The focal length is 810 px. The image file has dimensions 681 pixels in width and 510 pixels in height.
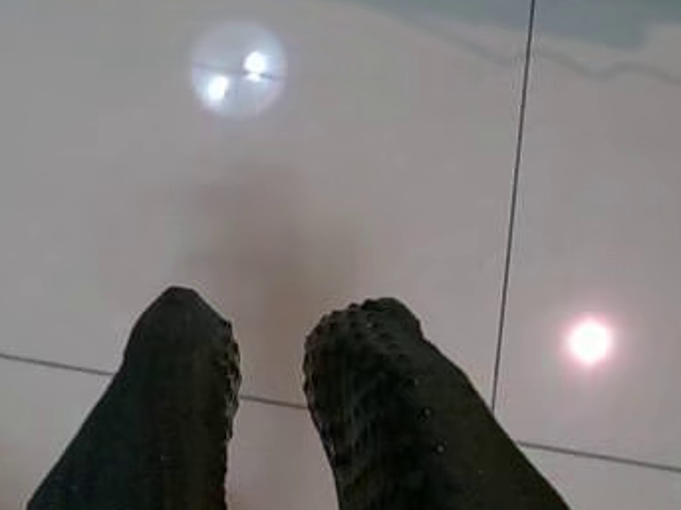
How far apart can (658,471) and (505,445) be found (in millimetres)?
733

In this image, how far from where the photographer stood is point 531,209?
0.77 metres

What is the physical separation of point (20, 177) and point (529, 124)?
0.48m

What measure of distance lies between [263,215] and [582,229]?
0.30 metres

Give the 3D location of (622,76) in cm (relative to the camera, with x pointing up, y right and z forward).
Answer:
(17.5, 27.2, 83.0)

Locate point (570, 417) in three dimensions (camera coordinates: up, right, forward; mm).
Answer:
(-143, 199, 734)

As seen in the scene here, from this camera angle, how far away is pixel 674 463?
2.434 ft

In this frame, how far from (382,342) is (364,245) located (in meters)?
0.65

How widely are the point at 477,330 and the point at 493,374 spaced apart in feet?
0.13

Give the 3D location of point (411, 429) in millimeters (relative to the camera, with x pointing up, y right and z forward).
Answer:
(-16, 6, 73)

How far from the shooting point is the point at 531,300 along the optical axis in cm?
75.0

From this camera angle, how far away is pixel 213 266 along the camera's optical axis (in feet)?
2.31

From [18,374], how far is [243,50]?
1.221 feet

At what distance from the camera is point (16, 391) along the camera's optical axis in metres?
0.65

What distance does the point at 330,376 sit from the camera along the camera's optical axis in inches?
3.69

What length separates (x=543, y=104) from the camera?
803mm

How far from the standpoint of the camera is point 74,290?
67.8 centimetres

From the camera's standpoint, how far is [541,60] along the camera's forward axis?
32.07 inches
